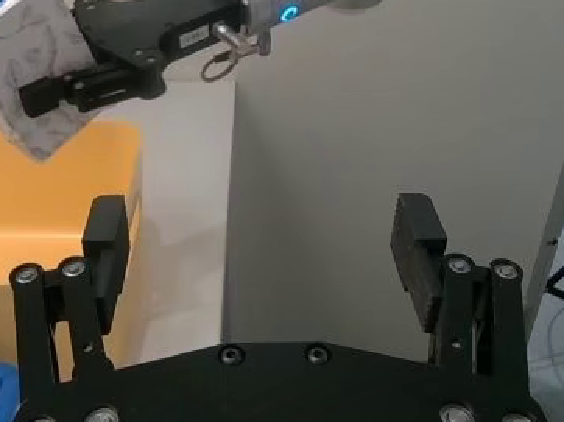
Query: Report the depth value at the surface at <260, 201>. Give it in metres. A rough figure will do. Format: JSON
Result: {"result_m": 0.92}
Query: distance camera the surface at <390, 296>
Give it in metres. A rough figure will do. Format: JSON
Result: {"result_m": 1.05}
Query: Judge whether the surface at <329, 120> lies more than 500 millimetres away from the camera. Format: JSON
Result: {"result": true}
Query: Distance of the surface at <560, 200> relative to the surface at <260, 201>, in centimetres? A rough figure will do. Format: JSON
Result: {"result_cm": 46}
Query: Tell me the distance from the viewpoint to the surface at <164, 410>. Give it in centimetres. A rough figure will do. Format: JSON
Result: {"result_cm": 11}
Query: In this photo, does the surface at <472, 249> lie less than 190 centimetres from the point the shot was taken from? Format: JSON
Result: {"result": true}
